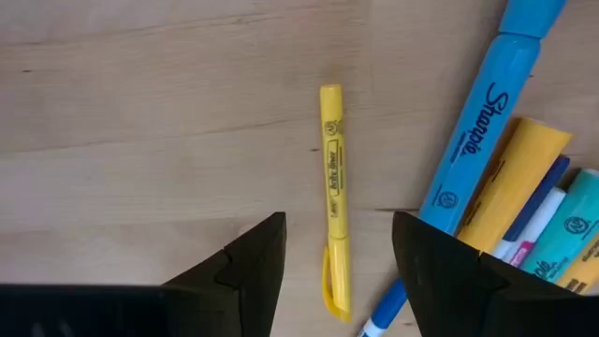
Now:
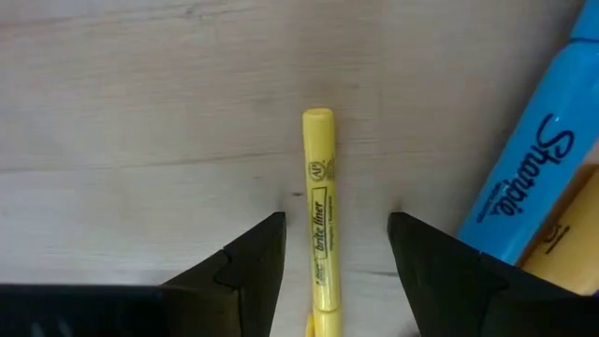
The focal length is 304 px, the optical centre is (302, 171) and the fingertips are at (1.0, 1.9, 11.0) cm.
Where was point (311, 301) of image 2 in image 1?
[326, 234]
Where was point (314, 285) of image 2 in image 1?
[329, 218]
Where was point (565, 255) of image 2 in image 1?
[503, 179]
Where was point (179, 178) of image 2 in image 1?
[228, 142]
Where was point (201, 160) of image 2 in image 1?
[245, 127]
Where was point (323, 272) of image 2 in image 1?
[336, 207]
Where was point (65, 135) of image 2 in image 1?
[141, 113]
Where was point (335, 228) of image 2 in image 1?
[345, 172]
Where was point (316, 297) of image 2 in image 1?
[331, 227]
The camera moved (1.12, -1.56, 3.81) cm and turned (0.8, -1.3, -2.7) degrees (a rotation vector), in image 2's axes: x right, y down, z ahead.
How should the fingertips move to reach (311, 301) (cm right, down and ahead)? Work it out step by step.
Match in image 1: (326, 234)
Lens distortion: small
Without the rotation = (326, 234) rotated by (-0.8, 1.3, 2.7) degrees = (330, 240)
Shift in y = 240 - 301 = -61 px
Pixels from centre = 240 - 171 = 69 px
Depth = (focal length * move down - pixels from centre * move ahead) / shift = (304 * (-1.56) - 69 * 3.81) / (-61) = (-474.24 - 262.89) / (-61) = -737.13 / (-61) = 12.1 cm
Right of the camera = (x - centre x) * depth / focal length = (311 - 302) * 12.1 / 304 = 0.4 cm
Down from the camera = (y - centre y) * depth / focal length = (301 - 171) * 12.1 / 304 = 5.2 cm
From the fingertips = (right, down, depth) - fingertips = (0.4, 5.2, 12.1) - (1.0, 1.9, 11.0) = (-0.6, 3.3, 1.1) cm
If I closed now, would that point be between the fingertips? no
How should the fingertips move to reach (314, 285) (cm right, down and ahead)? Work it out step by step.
Match in image 1: (329, 218)
Lens distortion: small
Without the rotation = (329, 218) rotated by (-0.8, 1.3, 2.7) degrees = (334, 224)
Shift in y = 224 - 285 = -61 px
Pixels from centre = 224 - 171 = 53 px
Depth = (focal length * move down - pixels from centre * move ahead) / shift = (304 * (-1.56) - 53 * 3.81) / (-61) = (-474.24 - 201.93) / (-61) = -676.17 / (-61) = 11.1 cm
Right of the camera = (x - centre x) * depth / focal length = (314 - 302) * 11.1 / 304 = 0.4 cm
Down from the camera = (y - centre y) * depth / focal length = (285 - 171) * 11.1 / 304 = 4.2 cm
From the fingertips = (right, down, depth) - fingertips = (0.4, 4.2, 11.1) - (1.0, 1.9, 11.0) = (-0.6, 2.3, 0.1) cm
If I closed now, would that point be between the fingertips? no
